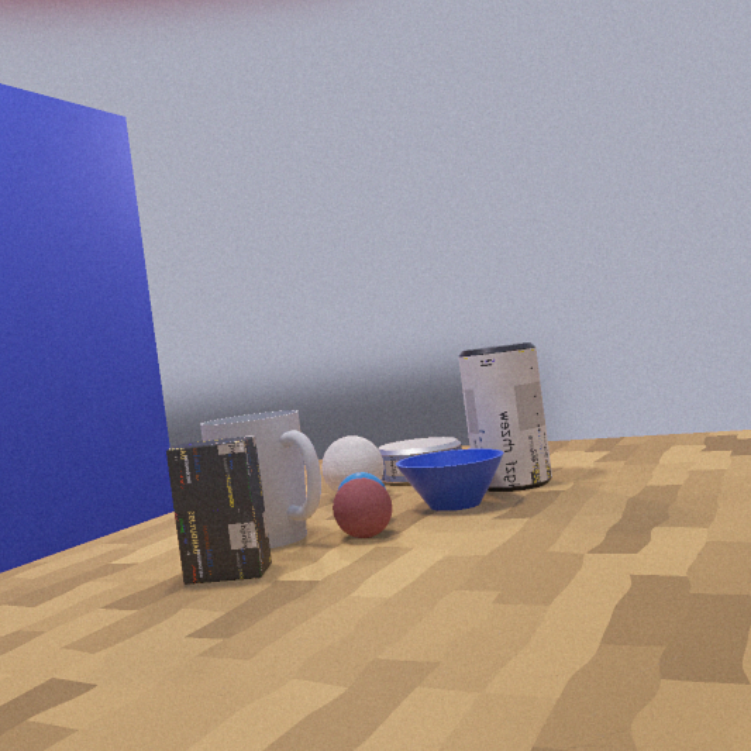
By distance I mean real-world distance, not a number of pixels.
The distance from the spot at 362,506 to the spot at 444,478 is 9 centimetres.
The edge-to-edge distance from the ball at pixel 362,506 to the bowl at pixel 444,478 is 4 centimetres.
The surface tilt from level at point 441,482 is 59°.
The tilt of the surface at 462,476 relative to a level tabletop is 60°.
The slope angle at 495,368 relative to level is 90°.
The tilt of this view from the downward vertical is 88°.
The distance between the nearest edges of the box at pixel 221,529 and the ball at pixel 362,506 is 6 centimetres.
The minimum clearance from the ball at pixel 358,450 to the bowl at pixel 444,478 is 5 centimetres.
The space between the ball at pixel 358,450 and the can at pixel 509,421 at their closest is 8 centimetres.
